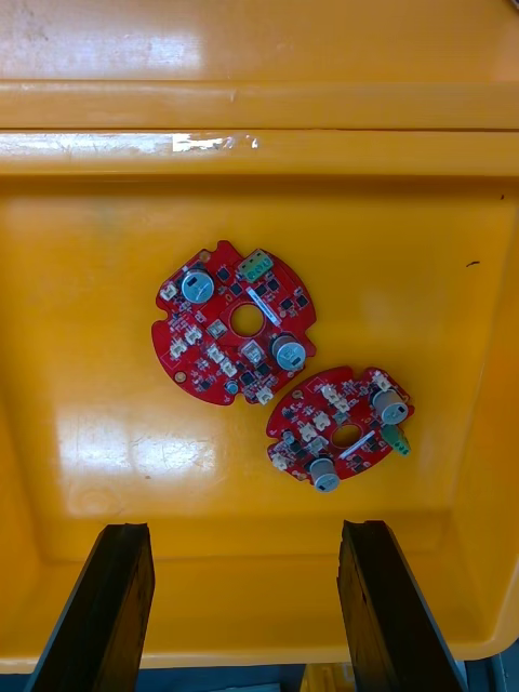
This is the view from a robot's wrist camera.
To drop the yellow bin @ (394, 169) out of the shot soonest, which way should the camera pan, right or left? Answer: left
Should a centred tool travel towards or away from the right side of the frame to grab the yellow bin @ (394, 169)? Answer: towards
